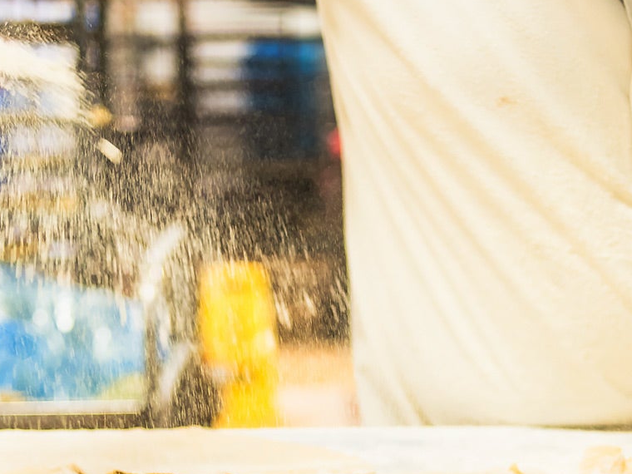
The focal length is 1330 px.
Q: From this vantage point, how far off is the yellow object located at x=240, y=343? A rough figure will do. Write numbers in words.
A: Two hundred seventy-one centimetres
